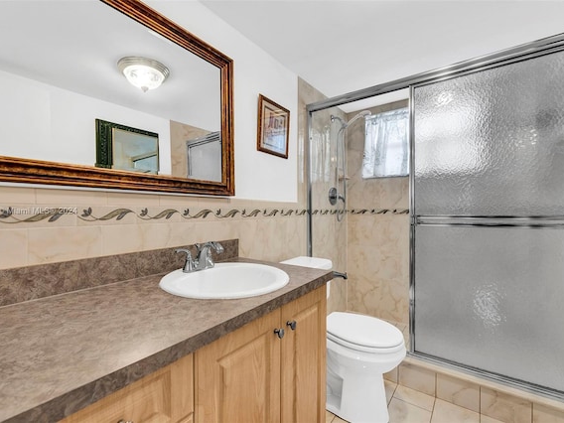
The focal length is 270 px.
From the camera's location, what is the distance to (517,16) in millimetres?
1570

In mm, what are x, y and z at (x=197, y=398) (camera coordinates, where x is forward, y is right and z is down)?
(621, -198, 434)

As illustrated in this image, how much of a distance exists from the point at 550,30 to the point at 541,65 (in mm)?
597

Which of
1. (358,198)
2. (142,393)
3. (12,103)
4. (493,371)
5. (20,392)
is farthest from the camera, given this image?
(358,198)

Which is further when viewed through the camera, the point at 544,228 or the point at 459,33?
the point at 459,33

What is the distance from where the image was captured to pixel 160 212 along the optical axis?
116 centimetres

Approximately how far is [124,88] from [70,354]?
0.97 metres

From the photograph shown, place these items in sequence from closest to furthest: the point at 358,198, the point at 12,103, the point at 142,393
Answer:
1. the point at 142,393
2. the point at 12,103
3. the point at 358,198

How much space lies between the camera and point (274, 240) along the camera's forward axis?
1.83 metres

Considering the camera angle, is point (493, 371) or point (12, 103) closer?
point (12, 103)

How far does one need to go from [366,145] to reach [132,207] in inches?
89.4

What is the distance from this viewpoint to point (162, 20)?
1.15 meters

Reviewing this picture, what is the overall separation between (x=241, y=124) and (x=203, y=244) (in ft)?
2.51

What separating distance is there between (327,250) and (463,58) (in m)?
1.75

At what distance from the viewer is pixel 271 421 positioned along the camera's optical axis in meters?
0.87

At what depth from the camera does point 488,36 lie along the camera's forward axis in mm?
1744

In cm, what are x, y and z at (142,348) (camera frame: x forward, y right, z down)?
(52, -28, 27)

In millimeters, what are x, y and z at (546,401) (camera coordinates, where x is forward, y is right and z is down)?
(1419, 1303, 940)

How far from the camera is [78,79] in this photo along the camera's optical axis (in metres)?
0.92

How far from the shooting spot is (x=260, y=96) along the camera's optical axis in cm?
172

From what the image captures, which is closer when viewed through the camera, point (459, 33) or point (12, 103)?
point (12, 103)

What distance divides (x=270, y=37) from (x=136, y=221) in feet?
4.47

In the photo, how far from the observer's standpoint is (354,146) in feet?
9.35
